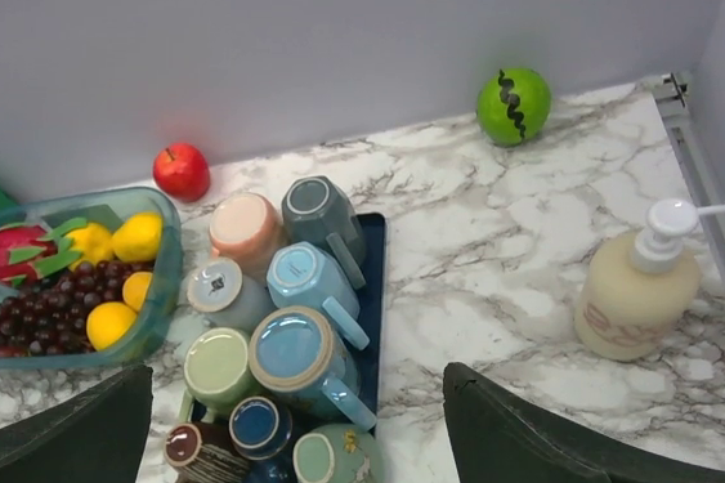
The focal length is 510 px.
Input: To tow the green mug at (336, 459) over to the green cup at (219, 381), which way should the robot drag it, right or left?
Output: Left
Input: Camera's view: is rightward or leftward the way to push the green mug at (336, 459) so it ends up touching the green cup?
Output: Leftward
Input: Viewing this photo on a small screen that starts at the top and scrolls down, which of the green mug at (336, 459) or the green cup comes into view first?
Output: The green cup
